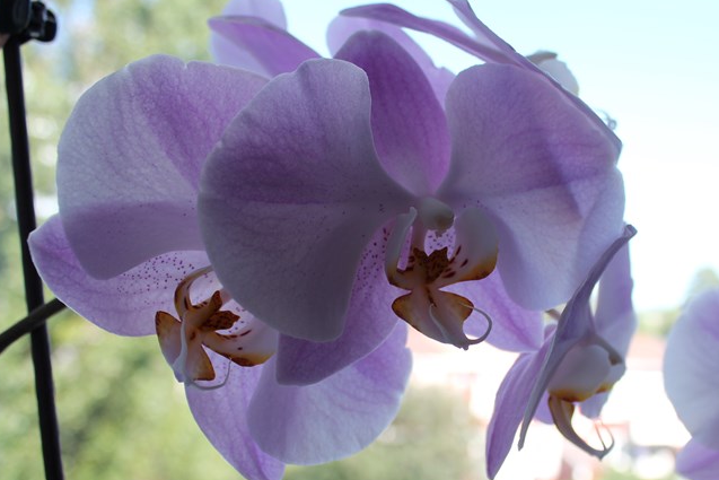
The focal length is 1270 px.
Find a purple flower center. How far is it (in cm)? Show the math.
Position in the image: (209, 331)
Edge pixels: (157, 313), (273, 354)
Size in pixels = √((273 − 157)² + (354 − 313)²) = 123 px
Actual size ≈ 2.9 cm
Depth = focal length × actual size / size in pixels = 1270 × 2.9 / 123 = 29.9 cm
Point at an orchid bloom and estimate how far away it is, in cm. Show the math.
Position in the image: (175, 277)
Edge pixels: (84, 97), (314, 463)
Size in pixels = √((314 − 84)² + (463 − 97)²) = 432 px
Actual size ≈ 10.2 cm
Depth = focal length × actual size / size in pixels = 1270 × 10.2 / 432 = 30.0 cm
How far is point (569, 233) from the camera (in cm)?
28.9
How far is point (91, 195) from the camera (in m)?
0.291
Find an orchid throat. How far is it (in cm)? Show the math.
Position in the image: (440, 268)
Edge pixels: (440, 201), (440, 341)
Size in pixels = 341 − 201 = 140 px
Actual size ≈ 3.2 cm
Depth = focal length × actual size / size in pixels = 1270 × 3.2 / 140 = 29.0 cm
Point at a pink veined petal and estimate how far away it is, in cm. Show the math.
Position in the image: (298, 200)
Edge pixels: (280, 331), (318, 60)
Size in pixels = √((318 − 280)² + (331 − 60)²) = 274 px
Actual size ≈ 5.9 cm
Depth = focal length × actual size / size in pixels = 1270 × 5.9 / 274 = 27.3 cm
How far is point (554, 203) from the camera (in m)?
0.288
